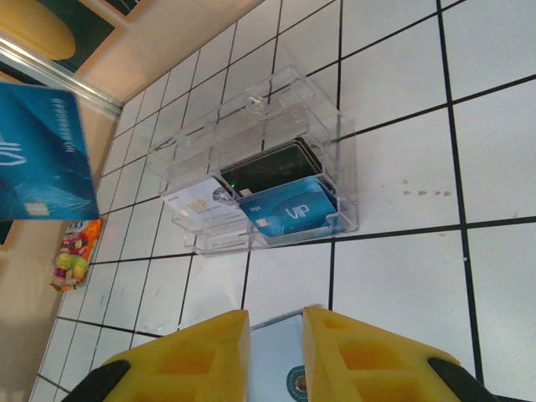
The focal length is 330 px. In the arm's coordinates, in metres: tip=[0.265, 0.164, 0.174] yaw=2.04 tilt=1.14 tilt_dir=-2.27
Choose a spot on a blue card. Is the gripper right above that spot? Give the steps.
Blue card: at (42, 159)
Going straight down, the gripper lands at: (448, 362)
Error right in the image ~ -0.073 m
Error up in the image ~ 0.065 m
Image right, in the arm's axes = (cos(yaw), sin(yaw)) = (cos(2.04), sin(2.04)) = (-0.452, 0.892)
Image up, in the arm's axes = (-sin(yaw), cos(yaw)) = (-0.892, -0.452)
Move = error right * image right + error up * image up = -0.073 * (-0.452, 0.892) + 0.065 * (-0.892, -0.452) = (-0.025, -0.094) m
New position = tip + move = (0.265, 0.164) + (-0.025, -0.094) = (0.240, 0.070) m
Distance to move = sqrt((-0.025)**2 + (-0.094)**2) = 0.097 m
Lined up (within 0.02 m)? 0.097 >= 0.02, so no
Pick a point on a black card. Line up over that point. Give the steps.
Black card: at (272, 164)
Going straight down, the gripper lands at: (448, 362)
Error right in the image ~ -0.074 m
Error up in the image ~ 0.145 m
Image right, in the arm's axes = (cos(yaw), sin(yaw)) = (cos(2.04), sin(2.04)) = (-0.452, 0.892)
Image up, in the arm's axes = (-sin(yaw), cos(yaw)) = (-0.892, -0.452)
Move = error right * image right + error up * image up = -0.074 * (-0.452, 0.892) + 0.145 * (-0.892, -0.452) = (-0.096, -0.132) m
New position = tip + move = (0.265, 0.164) + (-0.096, -0.132) = (0.169, 0.032) m
Distance to move = sqrt((-0.096)**2 + (-0.132)**2) = 0.163 m
Lined up before moving (within 0.02 m)? 0.163 >= 0.02, so no
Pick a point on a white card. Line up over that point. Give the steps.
White card: at (198, 201)
Going straight down, the gripper lands at: (448, 362)
Error right in the image ~ -0.181 m
Error up in the image ~ 0.157 m
Image right, in the arm's axes = (cos(yaw), sin(yaw)) = (cos(2.04), sin(2.04)) = (-0.452, 0.892)
Image up, in the arm's axes = (-sin(yaw), cos(yaw)) = (-0.892, -0.452)
Move = error right * image right + error up * image up = -0.181 * (-0.452, 0.892) + 0.157 * (-0.892, -0.452) = (-0.058, -0.232) m
New position = tip + move = (0.265, 0.164) + (-0.058, -0.232) = (0.207, -0.068) m
Distance to move = sqrt((-0.058)**2 + (-0.232)**2) = 0.239 m
Lined up before moving (within 0.02 m)? 0.239 >= 0.02, so no
